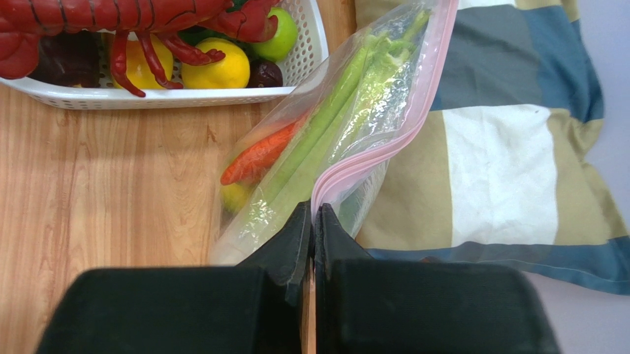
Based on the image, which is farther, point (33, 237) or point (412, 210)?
point (412, 210)

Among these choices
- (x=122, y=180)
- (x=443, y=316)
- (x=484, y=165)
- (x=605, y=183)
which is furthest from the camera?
(x=605, y=183)

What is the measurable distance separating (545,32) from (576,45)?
5.1 centimetres

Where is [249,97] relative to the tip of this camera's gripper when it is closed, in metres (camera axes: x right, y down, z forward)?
(-0.066, -0.102, 0.196)

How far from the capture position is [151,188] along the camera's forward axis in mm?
341

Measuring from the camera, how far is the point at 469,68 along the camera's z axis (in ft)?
1.447

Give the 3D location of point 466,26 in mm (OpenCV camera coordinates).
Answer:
(221, -213, 448)

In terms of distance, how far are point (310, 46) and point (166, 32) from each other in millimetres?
216

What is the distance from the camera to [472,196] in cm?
41.6

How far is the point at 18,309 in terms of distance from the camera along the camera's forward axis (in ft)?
0.865

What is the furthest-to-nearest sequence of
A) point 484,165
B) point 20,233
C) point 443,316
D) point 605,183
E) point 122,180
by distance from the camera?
1. point 605,183
2. point 484,165
3. point 122,180
4. point 20,233
5. point 443,316

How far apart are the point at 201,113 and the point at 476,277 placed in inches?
15.73

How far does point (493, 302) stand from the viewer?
0.031 meters

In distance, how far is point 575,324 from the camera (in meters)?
0.480

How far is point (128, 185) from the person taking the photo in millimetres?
330

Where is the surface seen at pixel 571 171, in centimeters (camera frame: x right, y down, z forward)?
(35.3, -0.6, 42.5)

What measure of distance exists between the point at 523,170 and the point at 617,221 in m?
0.180

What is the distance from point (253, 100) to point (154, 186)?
0.483ft

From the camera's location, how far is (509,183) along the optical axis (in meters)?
0.415

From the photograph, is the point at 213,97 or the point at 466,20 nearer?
the point at 213,97

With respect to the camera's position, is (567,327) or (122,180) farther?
(567,327)

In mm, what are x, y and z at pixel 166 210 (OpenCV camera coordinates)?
(-158, 38, 345)

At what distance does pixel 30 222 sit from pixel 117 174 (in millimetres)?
81

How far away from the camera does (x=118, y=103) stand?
0.287 metres

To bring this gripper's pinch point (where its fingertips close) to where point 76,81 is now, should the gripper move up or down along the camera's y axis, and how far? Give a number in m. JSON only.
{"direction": "up", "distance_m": 0.098}

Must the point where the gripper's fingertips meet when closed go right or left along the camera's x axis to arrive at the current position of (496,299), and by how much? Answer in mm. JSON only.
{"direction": "right", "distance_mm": 19}

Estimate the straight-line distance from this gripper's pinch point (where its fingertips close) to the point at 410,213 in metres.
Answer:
0.314
